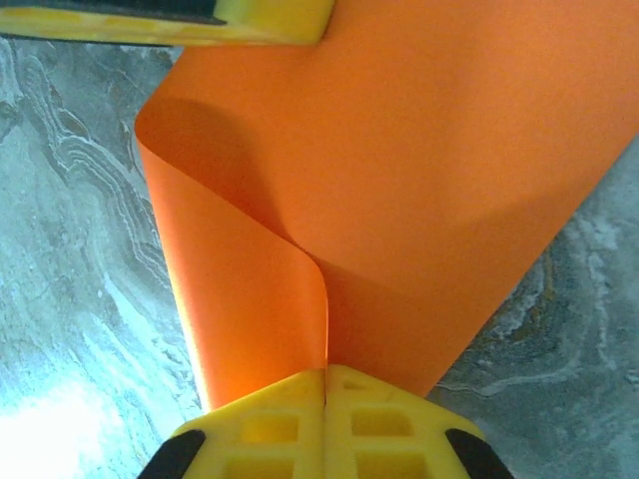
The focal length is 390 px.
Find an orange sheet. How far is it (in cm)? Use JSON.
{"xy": [409, 155], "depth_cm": 8.4}
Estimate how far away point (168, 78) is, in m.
0.103
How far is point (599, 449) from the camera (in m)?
0.078
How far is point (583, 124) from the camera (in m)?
0.073
